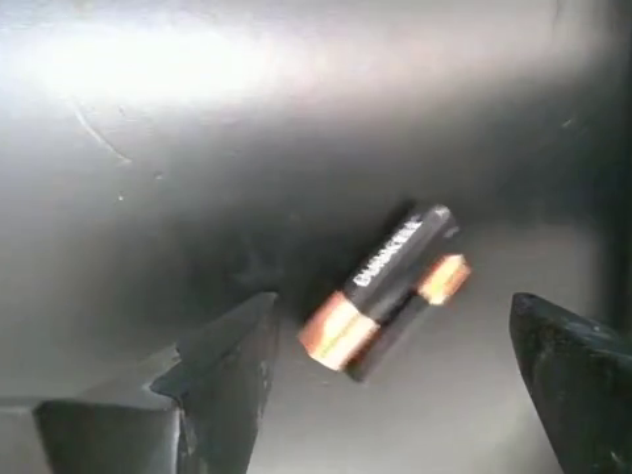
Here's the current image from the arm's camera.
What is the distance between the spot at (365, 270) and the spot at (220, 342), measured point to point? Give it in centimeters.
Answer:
5.0cm
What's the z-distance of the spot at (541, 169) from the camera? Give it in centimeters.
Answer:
12.4cm
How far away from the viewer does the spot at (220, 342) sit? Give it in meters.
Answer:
0.079m
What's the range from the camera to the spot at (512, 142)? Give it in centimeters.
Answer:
12.2cm
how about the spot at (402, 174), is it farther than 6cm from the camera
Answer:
yep
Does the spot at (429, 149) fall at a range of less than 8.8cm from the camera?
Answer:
nope
